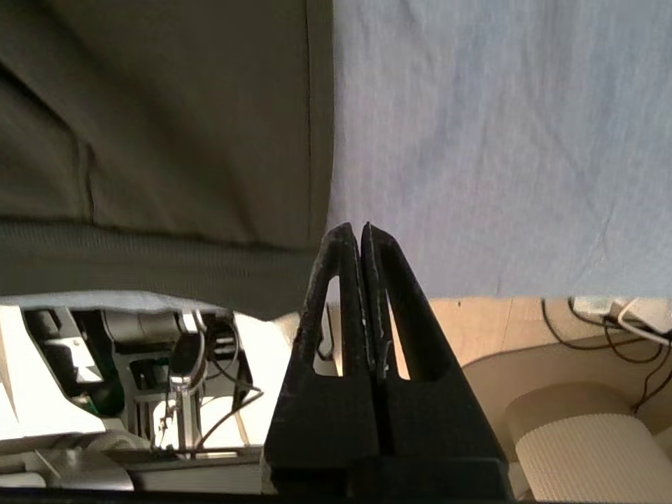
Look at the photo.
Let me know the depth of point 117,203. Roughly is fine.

Approx. 21cm

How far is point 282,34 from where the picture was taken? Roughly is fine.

Approx. 17cm

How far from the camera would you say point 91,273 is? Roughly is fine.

Approx. 24cm

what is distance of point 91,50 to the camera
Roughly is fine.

Approx. 18cm

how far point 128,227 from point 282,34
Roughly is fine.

Approx. 11cm

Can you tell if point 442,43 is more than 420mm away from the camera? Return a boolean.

False

